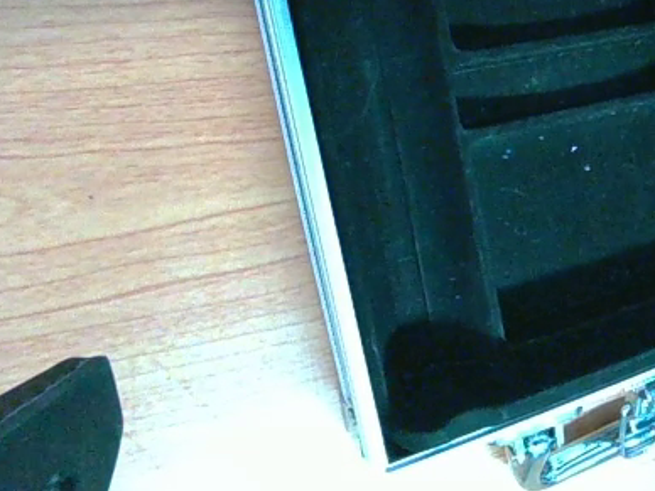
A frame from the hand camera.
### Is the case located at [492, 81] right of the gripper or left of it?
The answer is right.

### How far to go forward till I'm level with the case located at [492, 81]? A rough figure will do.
14 centimeters from the fingertips.

